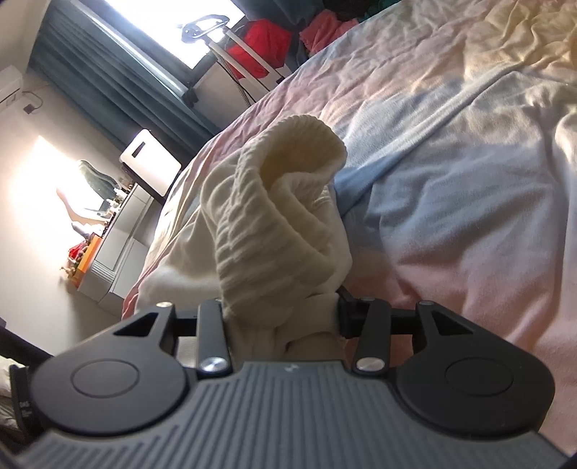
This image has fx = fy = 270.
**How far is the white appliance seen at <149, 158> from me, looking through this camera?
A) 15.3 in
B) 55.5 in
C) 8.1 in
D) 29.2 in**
B) 55.5 in

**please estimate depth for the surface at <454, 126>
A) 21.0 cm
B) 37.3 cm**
A) 21.0 cm

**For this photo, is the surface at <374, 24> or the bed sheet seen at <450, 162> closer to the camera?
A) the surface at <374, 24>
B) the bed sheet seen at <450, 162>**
B) the bed sheet seen at <450, 162>

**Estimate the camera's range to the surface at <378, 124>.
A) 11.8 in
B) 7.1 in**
A) 11.8 in

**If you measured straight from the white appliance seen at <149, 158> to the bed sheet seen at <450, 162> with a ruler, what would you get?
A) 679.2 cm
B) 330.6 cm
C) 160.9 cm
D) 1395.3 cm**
C) 160.9 cm

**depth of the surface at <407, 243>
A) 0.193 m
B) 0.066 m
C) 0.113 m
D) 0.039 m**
A) 0.193 m

